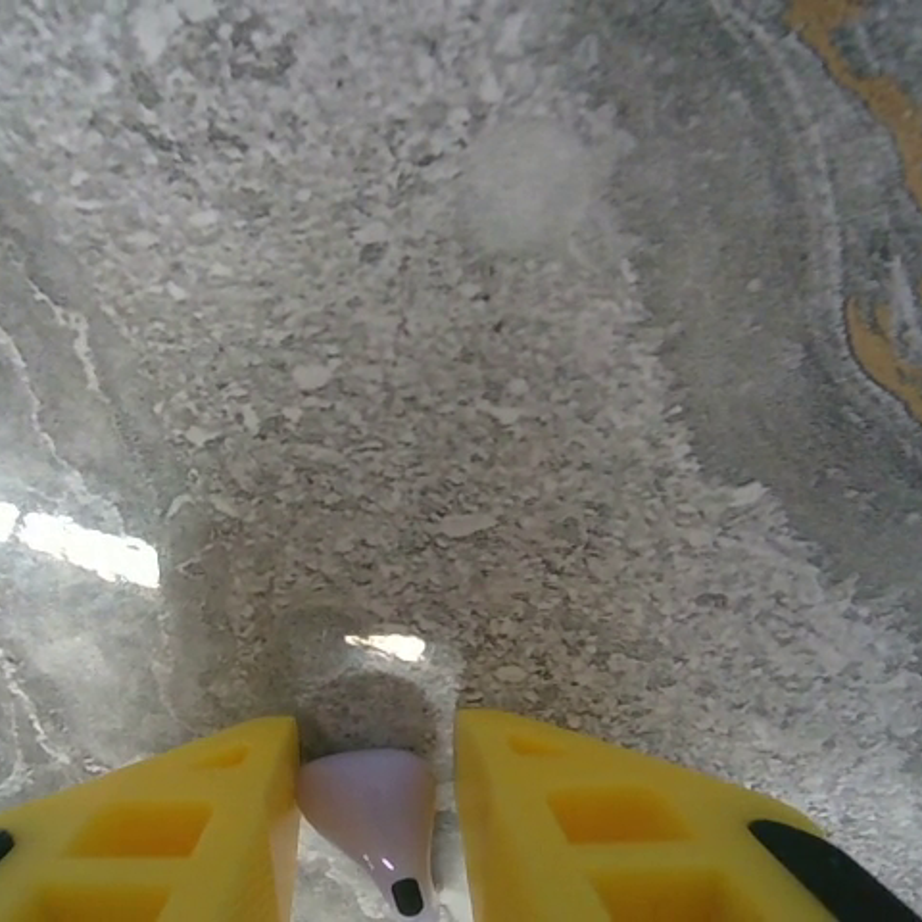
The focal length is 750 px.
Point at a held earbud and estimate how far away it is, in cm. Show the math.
Pixel: (371, 807)
Endpoints: (324, 836), (433, 835)
Apparent size = sqrt((433 - 324)^2 + (836 - 835)^2) = 109 px
Real size: about 1.3 cm
Depth = focal length * real size / apparent size = 750 * 1.3 / 109 = 8.9 cm
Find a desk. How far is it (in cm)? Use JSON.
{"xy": [387, 346], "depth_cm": 7.4}
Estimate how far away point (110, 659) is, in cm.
9.0
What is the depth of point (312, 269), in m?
0.072
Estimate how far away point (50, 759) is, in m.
0.097
